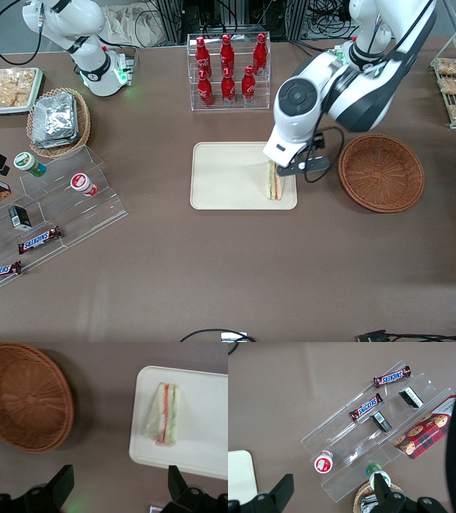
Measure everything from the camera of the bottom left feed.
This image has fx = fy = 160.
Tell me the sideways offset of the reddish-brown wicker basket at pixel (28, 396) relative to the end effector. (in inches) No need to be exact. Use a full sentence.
The off-center distance of the reddish-brown wicker basket at pixel (28, 396) from the gripper centerline is 11 in left.
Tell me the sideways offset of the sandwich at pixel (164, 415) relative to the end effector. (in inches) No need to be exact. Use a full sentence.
The off-center distance of the sandwich at pixel (164, 415) from the gripper centerline is 3 in right.
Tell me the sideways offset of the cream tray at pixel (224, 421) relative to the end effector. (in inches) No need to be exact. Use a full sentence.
The off-center distance of the cream tray at pixel (224, 421) from the gripper centerline is 9 in right.
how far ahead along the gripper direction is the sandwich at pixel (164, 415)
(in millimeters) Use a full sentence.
Measured along the approach axis, the fingertips are short of the sandwich at pixel (164, 415) by 201 mm.
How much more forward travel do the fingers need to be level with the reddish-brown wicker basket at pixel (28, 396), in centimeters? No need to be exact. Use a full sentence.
The forward distance from the fingertips along the tool axis to the reddish-brown wicker basket at pixel (28, 396) is 30 cm.
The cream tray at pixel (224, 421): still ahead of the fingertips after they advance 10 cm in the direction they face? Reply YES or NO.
YES
